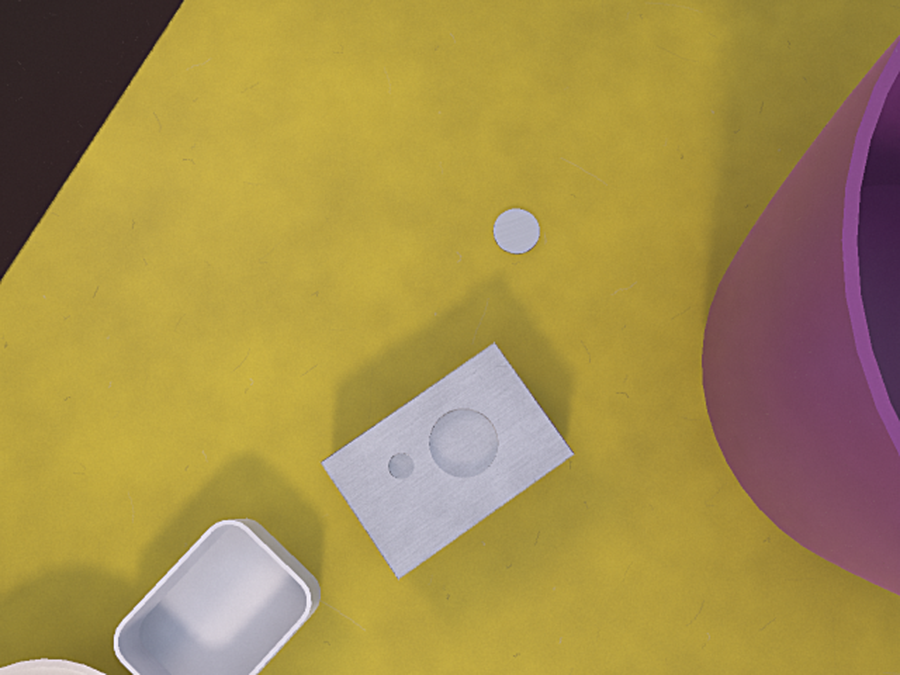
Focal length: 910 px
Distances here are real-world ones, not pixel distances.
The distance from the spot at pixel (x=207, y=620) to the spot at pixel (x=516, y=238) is 22.2 cm.
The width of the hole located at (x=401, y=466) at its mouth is 1.1 cm.
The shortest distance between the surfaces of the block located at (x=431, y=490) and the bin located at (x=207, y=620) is 3.3 cm.
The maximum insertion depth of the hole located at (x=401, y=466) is 0.5 cm.
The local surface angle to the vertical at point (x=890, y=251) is 90°.
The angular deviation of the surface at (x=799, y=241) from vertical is 3°.
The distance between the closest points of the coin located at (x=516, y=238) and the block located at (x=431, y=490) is 4.9 cm.
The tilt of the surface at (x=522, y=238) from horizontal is 0°.
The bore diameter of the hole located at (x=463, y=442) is 2.9 cm.
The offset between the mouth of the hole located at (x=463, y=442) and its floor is 0.6 cm.
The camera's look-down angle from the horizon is 80°.
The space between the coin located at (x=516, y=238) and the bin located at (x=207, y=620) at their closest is 16.8 cm.
